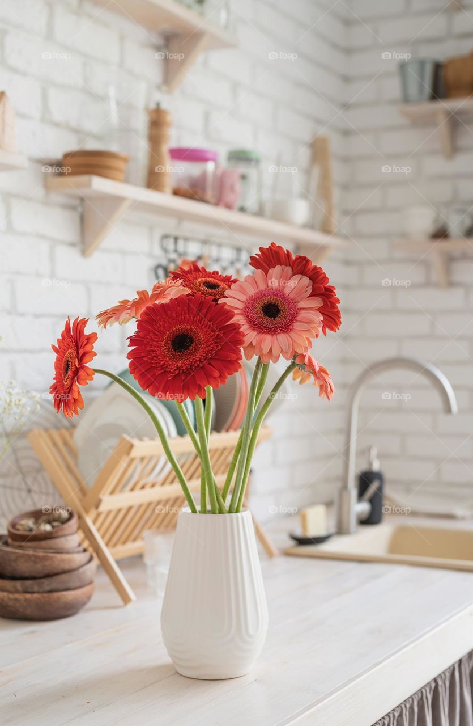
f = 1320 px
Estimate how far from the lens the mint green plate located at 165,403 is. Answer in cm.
approx. 224.2 cm
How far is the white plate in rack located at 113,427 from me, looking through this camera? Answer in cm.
approx. 216.6 cm
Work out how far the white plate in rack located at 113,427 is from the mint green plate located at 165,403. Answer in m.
approx. 0.117 m
